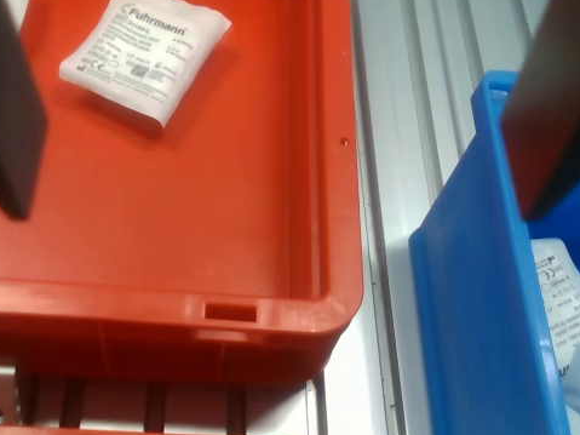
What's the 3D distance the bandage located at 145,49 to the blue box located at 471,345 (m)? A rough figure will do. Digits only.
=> 0.25
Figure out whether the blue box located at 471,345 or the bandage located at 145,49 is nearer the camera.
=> blue box
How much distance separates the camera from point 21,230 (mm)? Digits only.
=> 389
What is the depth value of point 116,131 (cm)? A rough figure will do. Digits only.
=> 43
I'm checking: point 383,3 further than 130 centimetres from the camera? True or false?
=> False
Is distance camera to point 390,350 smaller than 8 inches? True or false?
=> False
